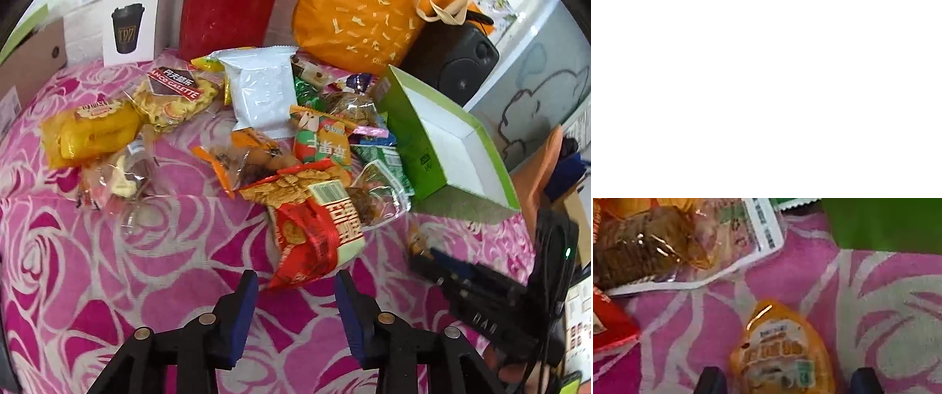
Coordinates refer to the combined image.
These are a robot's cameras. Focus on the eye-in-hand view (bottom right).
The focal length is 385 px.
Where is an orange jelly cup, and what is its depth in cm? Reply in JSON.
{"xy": [781, 393], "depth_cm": 11.1}
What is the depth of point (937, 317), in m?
0.126
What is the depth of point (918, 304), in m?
0.131
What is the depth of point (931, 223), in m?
0.125
